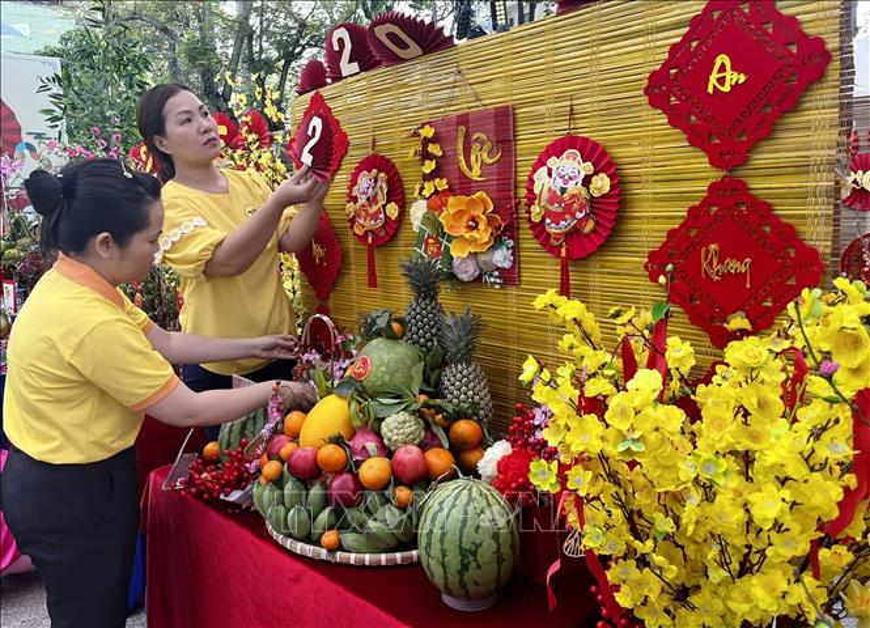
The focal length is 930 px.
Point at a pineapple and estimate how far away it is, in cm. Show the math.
Pixel: (462, 365)
Edges: (454, 314), (484, 425)
Size in pixels = sqrt((484 - 454)**2 + (425 - 314)**2) = 115 px
Physical size ~ 29.4 cm
Depth = focal length * physical size / size in pixels = 930 * 29.4 / 115 = 237.8 cm
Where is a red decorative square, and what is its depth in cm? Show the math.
Pixel: (734, 261)
Edges: (649, 254), (823, 270)
Size in pixels = sqrt((823 - 649)**2 + (270 - 254)**2) = 175 px
Physical size ~ 37.2 cm
Depth = focal length * physical size / size in pixels = 930 * 37.2 / 175 = 197.7 cm
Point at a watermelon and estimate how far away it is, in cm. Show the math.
Pixel: (467, 540)
Edges: (463, 479), (471, 599)
Size in pixels = sqrt((471 - 463)**2 + (599 - 479)**2) = 120 px
Physical size ~ 24.2 cm
Depth = focal length * physical size / size in pixels = 930 * 24.2 / 120 = 187.6 cm
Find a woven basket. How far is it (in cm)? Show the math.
Pixel: (344, 555)
Edges: (270, 534), (417, 561)
Size in pixels = sqrt((417 - 270)**2 + (561 - 534)**2) = 149 px
Physical size ~ 33.2 cm
Depth = focal length * physical size / size in pixels = 930 * 33.2 / 149 = 207.2 cm
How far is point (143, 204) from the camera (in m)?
2.269
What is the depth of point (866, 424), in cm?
139.9
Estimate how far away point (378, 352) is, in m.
2.389
